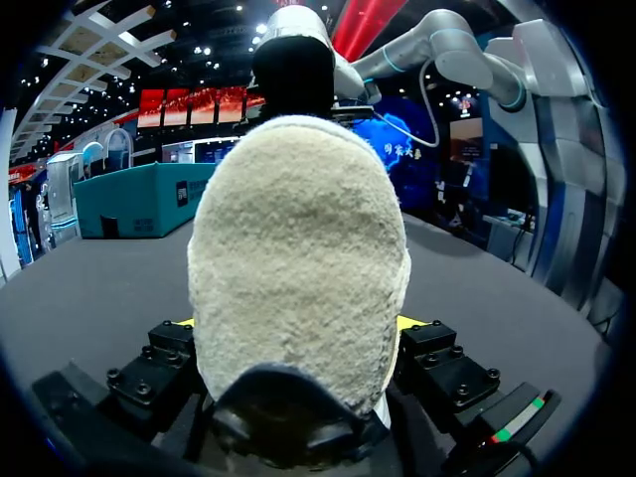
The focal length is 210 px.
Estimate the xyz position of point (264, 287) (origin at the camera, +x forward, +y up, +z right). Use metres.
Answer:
(0.053, -0.013, -0.012)

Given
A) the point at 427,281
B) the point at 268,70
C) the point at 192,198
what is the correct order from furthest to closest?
the point at 192,198
the point at 427,281
the point at 268,70

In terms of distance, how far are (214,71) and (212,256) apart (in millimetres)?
5879

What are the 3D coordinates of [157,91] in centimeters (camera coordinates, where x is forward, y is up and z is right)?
(326.2, 366.8, -386.8)

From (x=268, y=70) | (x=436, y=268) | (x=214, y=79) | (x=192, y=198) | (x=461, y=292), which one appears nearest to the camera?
(x=268, y=70)

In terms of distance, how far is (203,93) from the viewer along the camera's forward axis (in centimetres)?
378.2

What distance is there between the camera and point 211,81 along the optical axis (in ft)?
12.16

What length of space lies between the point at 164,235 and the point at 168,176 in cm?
11.6

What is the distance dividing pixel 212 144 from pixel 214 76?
1.88 m

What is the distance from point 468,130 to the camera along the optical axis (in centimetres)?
227.4

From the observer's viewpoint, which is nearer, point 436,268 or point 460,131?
point 436,268

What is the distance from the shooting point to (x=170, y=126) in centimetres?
379.9

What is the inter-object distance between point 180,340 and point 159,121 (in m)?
5.90

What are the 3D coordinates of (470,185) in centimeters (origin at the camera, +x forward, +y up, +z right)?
(231.7, 74.1, 231.0)

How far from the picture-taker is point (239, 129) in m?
0.18

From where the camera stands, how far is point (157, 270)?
0.702ft

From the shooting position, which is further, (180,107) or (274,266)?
(180,107)

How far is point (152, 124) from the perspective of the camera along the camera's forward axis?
3575 millimetres

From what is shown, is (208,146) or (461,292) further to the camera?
(208,146)

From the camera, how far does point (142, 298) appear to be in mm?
156

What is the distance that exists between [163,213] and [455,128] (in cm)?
388.2

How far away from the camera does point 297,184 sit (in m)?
0.05

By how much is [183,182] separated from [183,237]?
14.9cm
